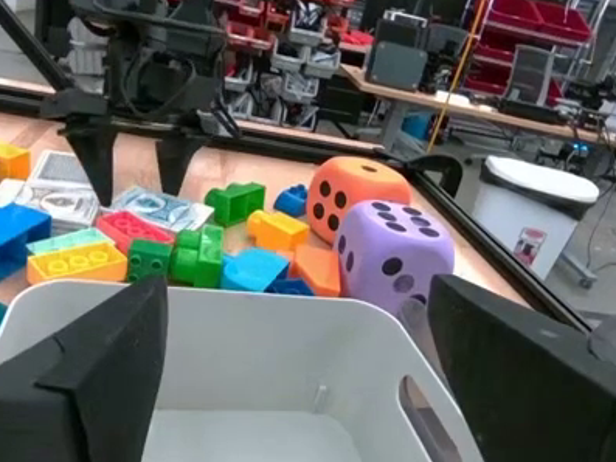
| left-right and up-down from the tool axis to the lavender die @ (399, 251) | 10 centimetres right, 11 centimetres down |
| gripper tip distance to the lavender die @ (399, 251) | 29 centimetres |
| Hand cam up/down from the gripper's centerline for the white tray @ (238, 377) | Down |
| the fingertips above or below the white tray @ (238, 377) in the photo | Above |
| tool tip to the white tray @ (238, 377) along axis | 14 centimetres |
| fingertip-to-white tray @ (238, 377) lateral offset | 2 centimetres left |
